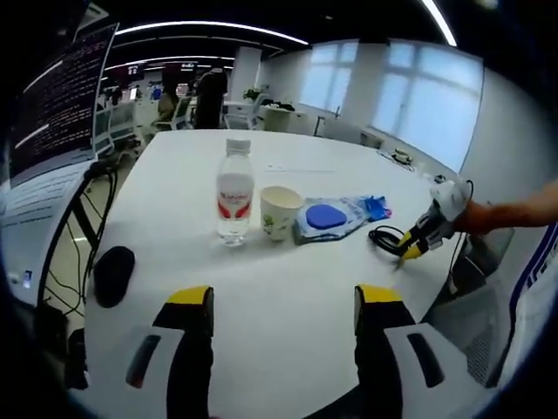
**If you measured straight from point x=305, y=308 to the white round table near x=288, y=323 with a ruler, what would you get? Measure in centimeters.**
3.5 cm

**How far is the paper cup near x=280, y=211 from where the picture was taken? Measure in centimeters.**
28.7 cm

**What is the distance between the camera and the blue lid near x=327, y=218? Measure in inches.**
15.8 in

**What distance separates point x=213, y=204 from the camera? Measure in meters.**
0.375 m

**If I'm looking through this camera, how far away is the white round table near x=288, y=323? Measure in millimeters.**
203 mm

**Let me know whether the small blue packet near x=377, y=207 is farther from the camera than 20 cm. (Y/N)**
Y

